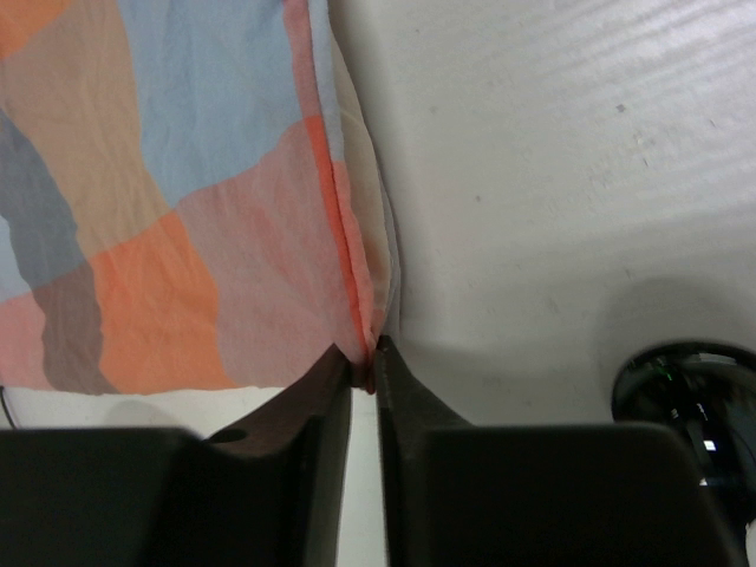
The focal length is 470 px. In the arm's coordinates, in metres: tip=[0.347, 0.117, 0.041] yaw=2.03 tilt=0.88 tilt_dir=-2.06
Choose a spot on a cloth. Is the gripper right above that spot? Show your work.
Cloth: pixel (193, 242)
Where the gripper would land: (363, 347)
Gap right in the image ≈ -0.094 m
Gap up in the image ≈ 0.030 m
Image right, in the arm's axes = (cos(yaw), sin(yaw)) = (cos(2.03), sin(2.03)) = (-0.443, 0.896)
Image up, in the arm's axes = (-sin(yaw), cos(yaw)) = (-0.896, -0.443)
Move = gap right × image right + gap up × image up = -0.094 × (-0.443, 0.896) + 0.030 × (-0.896, -0.443) = (0.015, -0.098) m
Target = tip + move = (0.347, 0.117) + (0.015, -0.098) = (0.362, 0.019) m
Length of the move = √(0.015² + (-0.098)²) = 0.099 m
Lined up (within 0.02 m)? 0.099 ≥ 0.02, so no
